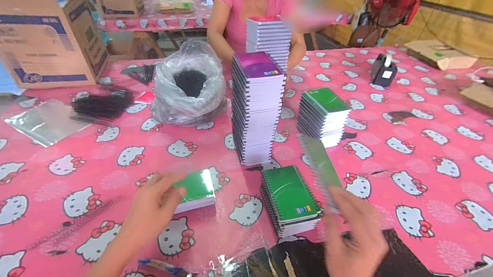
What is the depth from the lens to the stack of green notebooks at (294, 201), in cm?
47.9
